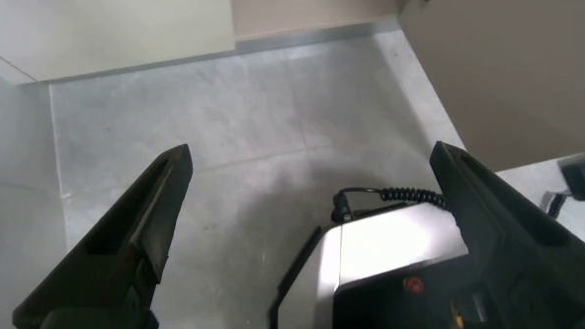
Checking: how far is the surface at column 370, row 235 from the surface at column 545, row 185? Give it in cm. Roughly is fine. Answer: Roughly 63 cm
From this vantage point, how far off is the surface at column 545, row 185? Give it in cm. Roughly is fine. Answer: Roughly 83 cm
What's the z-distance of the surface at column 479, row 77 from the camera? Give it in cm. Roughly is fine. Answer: Roughly 62 cm
